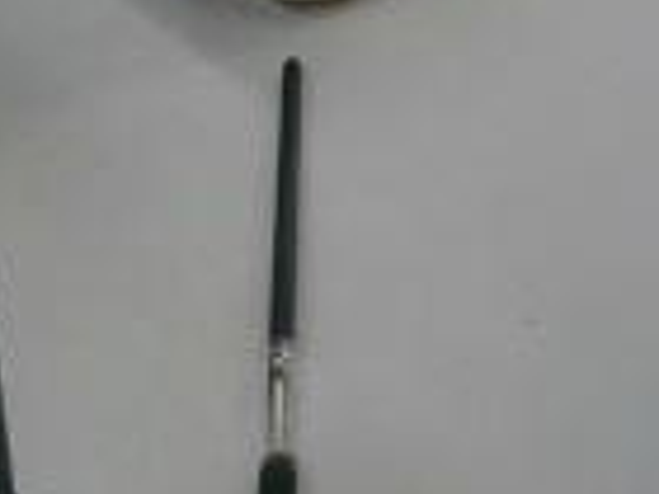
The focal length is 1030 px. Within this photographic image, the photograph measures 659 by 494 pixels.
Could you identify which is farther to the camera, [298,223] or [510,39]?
[510,39]

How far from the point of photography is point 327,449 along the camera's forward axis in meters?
0.206

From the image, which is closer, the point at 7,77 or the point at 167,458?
the point at 167,458

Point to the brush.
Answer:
(280, 298)

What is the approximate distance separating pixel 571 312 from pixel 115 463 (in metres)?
0.104

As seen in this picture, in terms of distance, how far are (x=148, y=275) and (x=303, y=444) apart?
6.7 cm

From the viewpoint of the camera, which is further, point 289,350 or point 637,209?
point 637,209

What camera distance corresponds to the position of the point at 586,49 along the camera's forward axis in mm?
301

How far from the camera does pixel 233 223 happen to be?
0.860ft

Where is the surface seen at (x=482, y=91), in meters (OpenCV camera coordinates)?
(0.043, -0.043, 0.291)

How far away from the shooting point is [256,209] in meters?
0.265

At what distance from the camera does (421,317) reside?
23.0cm

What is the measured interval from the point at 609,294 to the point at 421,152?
0.069m

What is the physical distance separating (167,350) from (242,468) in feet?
0.128

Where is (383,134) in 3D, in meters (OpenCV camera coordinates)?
(0.015, -0.030, 0.283)

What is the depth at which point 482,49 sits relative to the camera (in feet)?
1.007

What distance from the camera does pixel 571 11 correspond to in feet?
1.040

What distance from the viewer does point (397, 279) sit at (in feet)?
0.787
